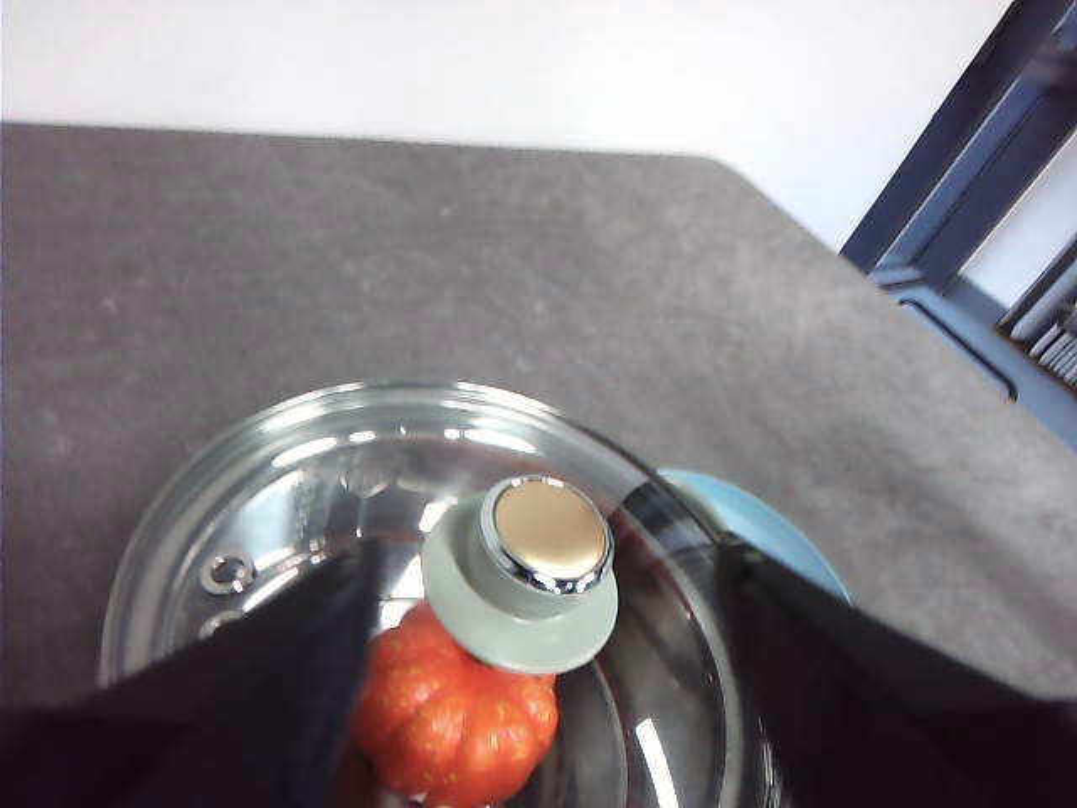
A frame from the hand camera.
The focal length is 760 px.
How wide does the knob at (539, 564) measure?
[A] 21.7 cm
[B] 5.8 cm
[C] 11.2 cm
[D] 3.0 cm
[B] 5.8 cm
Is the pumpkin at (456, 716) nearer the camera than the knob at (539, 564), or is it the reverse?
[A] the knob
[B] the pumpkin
[A] the knob
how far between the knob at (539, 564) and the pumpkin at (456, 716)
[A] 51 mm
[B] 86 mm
[B] 86 mm
